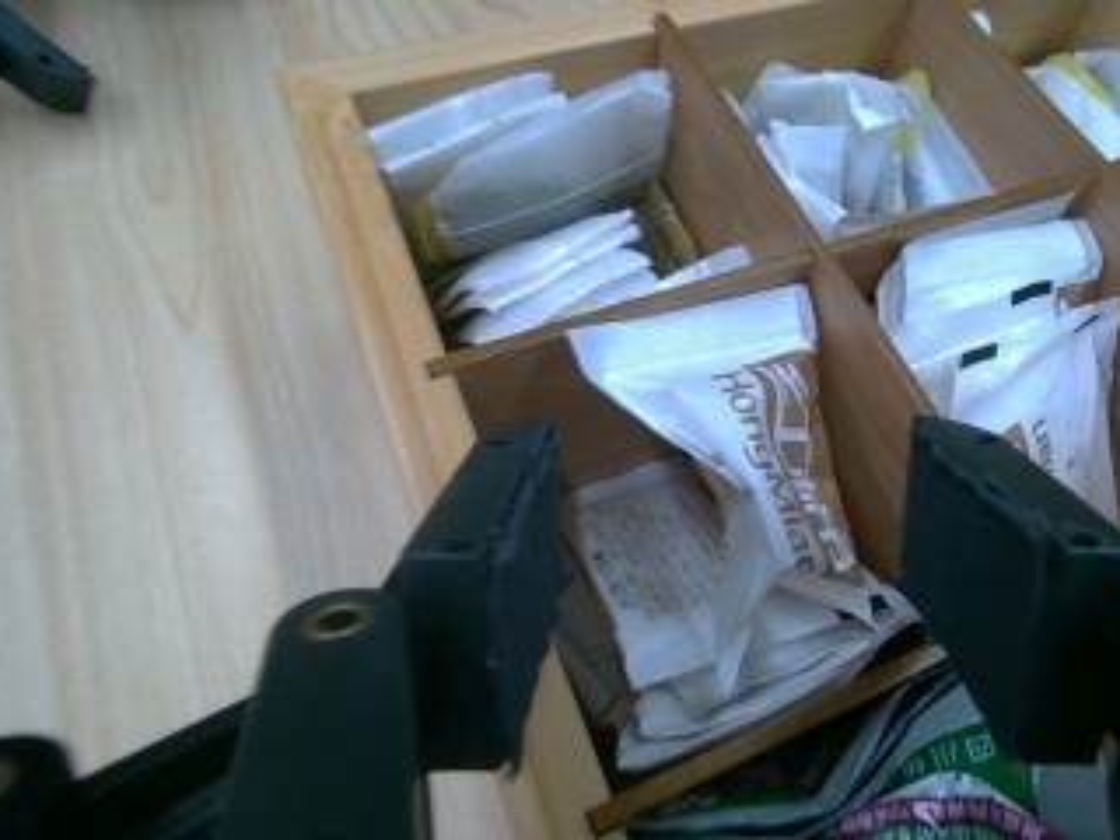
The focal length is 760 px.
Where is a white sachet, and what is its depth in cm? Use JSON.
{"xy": [502, 201], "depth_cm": 16.4}
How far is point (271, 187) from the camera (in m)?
0.232
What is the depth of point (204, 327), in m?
0.206
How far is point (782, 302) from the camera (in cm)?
13.8
